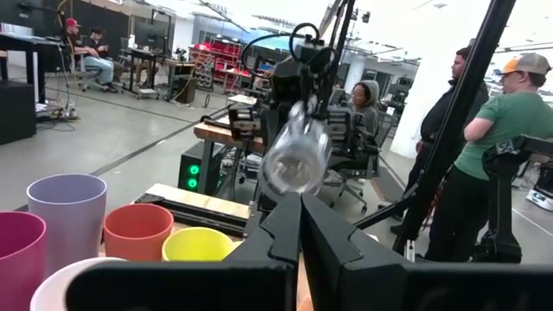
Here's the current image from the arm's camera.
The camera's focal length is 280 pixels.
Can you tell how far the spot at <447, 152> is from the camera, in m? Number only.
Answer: 0.647
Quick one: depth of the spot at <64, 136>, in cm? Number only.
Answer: 327.9
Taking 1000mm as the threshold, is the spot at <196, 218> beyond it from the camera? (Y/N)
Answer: N
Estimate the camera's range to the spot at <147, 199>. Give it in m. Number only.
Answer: 0.841
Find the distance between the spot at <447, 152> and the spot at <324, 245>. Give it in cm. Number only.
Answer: 69.2
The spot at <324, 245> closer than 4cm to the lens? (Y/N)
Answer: N
